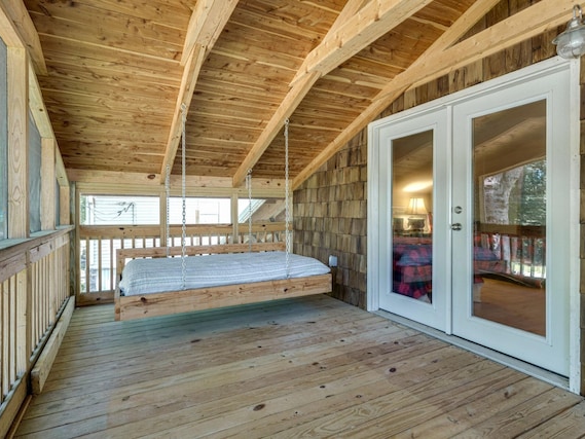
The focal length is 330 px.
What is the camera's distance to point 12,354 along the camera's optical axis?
1.99m

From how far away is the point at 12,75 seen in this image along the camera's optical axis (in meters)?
2.06

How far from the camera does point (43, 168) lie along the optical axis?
312 centimetres

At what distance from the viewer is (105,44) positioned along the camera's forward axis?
2616mm

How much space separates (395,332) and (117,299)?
2.47m

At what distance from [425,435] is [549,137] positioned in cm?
212

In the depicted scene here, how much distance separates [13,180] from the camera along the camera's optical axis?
79.8 inches

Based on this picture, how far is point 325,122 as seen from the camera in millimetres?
4037

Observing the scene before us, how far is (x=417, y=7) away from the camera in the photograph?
6.78 feet

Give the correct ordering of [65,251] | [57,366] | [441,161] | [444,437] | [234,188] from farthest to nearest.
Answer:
[234,188], [65,251], [441,161], [57,366], [444,437]

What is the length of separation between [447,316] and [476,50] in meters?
2.27

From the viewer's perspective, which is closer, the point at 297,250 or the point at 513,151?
the point at 513,151

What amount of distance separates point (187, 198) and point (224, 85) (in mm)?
2356

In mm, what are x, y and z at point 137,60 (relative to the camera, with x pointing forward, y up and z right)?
(2791, 1338, -1303)

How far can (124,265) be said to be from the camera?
366cm

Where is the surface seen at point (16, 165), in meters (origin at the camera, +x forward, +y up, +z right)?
(2.05, 0.33, -1.69)

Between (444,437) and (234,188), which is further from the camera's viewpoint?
(234,188)

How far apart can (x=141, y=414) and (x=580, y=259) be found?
2.84 meters

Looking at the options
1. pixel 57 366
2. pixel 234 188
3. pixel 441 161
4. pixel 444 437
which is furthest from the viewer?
pixel 234 188

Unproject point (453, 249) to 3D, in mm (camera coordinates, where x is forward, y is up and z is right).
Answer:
(2980, -268, 1453)

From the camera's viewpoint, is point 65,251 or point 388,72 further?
point 65,251

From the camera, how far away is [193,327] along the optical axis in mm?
3364

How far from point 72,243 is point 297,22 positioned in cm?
366
